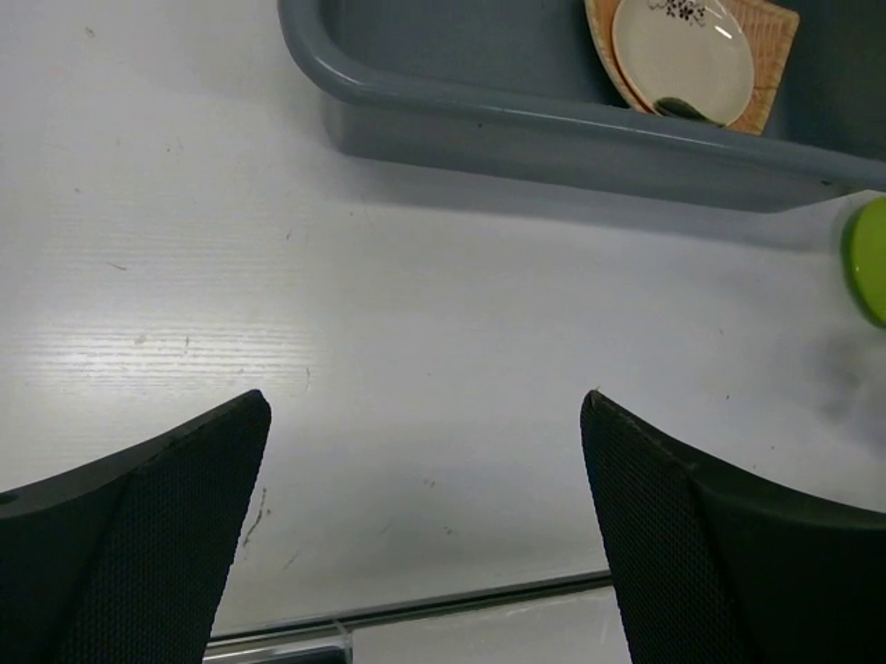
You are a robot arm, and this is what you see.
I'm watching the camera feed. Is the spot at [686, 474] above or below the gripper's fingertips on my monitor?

The spot at [686, 474] appears below the gripper's fingertips in the image.

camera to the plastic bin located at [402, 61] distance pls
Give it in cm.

The camera is 43.3 centimetres from the plastic bin located at [402, 61].

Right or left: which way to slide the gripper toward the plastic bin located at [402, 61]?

Left, as far as I can tell.

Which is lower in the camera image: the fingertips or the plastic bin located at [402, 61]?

The fingertips are lower in the camera image.

